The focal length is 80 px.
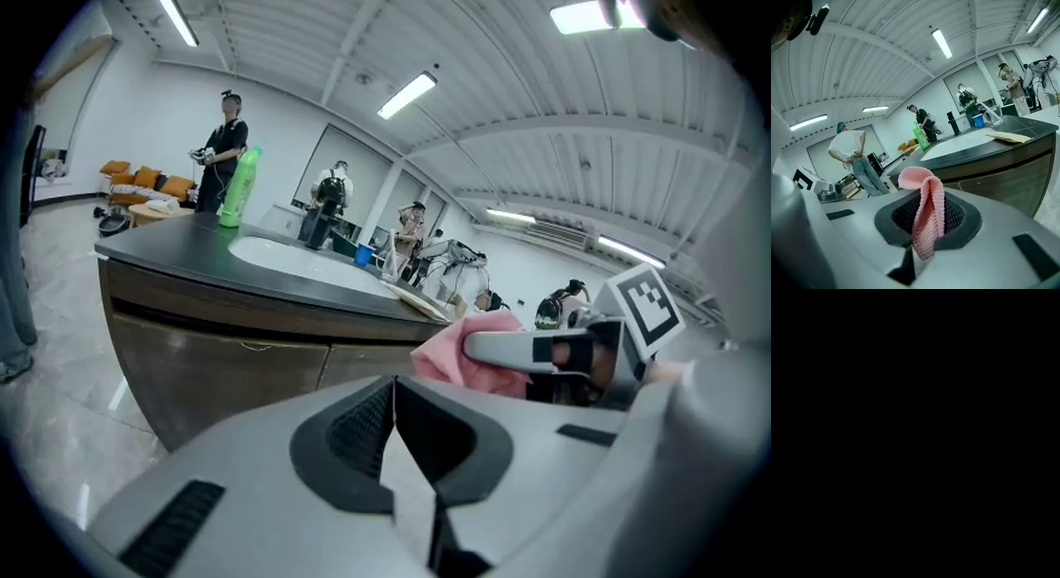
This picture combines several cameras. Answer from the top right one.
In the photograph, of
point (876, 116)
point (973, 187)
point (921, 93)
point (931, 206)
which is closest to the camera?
point (931, 206)

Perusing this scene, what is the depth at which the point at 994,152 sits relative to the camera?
0.182 m

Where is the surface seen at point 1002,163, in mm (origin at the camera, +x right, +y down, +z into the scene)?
(259, 59, 175)

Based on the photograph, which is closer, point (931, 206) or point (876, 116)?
point (931, 206)

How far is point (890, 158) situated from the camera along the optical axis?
4726 mm

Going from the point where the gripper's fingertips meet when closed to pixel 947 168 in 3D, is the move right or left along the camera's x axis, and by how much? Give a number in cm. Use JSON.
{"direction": "right", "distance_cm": 10.2}

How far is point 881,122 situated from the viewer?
504.9 cm

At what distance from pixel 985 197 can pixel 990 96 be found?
3.910 m

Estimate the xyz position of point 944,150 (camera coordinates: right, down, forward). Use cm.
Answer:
(15.1, 3.2, 43.8)

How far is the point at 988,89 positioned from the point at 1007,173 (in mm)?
3926

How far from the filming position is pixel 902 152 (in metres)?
5.109

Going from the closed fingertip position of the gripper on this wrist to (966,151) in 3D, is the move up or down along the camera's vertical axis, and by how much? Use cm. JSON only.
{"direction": "up", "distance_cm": 2.8}

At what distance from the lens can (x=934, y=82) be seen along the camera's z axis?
3.236 m

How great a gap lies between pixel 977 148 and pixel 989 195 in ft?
0.677

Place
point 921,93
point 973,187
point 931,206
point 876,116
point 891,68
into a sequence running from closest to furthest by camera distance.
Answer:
1. point 931,206
2. point 973,187
3. point 891,68
4. point 921,93
5. point 876,116

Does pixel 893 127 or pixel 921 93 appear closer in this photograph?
pixel 921 93

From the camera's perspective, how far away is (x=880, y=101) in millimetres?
3225

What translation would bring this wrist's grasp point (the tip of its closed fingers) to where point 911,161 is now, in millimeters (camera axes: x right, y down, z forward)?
(-35, 52, 433)

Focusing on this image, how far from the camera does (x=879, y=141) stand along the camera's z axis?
483.3 centimetres

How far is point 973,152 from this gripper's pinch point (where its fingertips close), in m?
0.240

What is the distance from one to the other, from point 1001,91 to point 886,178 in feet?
17.674

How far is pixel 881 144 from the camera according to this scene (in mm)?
4867

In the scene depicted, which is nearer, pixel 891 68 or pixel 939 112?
pixel 891 68

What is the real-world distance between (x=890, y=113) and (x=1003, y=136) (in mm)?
5385

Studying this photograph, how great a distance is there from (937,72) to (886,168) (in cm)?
487.5

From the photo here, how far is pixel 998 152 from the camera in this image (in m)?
0.176

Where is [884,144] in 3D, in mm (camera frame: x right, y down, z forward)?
(-1786, -16, 4935)
